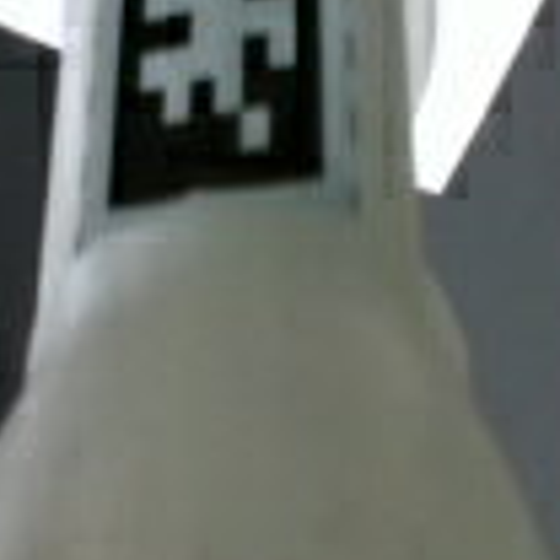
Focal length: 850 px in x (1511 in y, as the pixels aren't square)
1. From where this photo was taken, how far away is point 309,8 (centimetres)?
8.5 centimetres
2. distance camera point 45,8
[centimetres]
17.3 centimetres
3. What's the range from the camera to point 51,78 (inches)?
8.9 inches
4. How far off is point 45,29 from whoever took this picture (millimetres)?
176 millimetres
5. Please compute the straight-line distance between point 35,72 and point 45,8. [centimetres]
5.5 centimetres
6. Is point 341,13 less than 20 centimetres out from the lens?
yes
